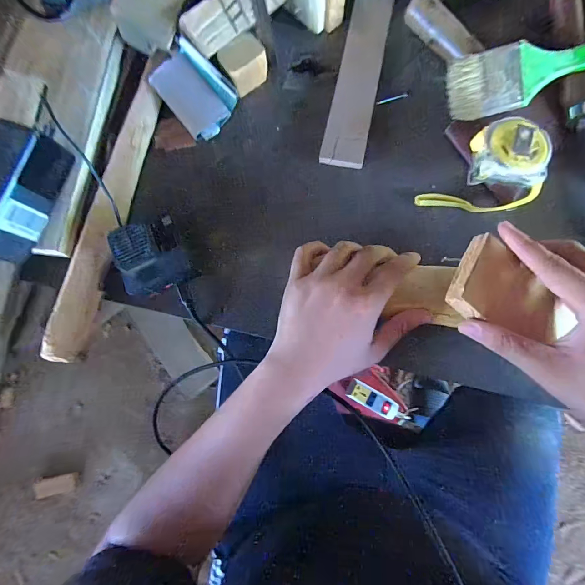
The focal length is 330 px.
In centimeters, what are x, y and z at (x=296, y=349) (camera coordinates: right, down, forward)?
(0.3, 4.7, 27.8)

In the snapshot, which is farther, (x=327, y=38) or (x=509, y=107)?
(x=327, y=38)

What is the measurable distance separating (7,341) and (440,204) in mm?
512

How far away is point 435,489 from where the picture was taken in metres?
0.522

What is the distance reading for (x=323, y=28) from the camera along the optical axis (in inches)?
15.75

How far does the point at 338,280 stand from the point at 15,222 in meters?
0.319

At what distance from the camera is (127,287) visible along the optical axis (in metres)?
0.345

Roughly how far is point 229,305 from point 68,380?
0.604ft

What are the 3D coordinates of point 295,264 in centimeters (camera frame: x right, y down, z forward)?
(0.2, -2.5, 30.3)

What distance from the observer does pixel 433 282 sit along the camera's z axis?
0.304m

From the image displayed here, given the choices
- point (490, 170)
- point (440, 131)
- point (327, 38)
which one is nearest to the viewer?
point (490, 170)

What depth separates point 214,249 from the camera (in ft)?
1.202

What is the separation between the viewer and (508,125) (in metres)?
0.325

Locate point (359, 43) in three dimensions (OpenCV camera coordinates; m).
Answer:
(0.079, -0.294, 0.396)

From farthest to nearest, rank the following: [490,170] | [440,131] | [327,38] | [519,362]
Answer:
[327,38]
[440,131]
[490,170]
[519,362]

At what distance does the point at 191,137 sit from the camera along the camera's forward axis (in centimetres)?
39.8

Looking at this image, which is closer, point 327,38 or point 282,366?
point 282,366

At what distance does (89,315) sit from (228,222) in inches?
7.06

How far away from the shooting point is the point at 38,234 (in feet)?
1.161

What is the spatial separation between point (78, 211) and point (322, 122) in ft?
0.955

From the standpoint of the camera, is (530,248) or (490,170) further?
(490,170)

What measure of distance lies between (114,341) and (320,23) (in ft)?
1.437

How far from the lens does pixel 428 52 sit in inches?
15.28
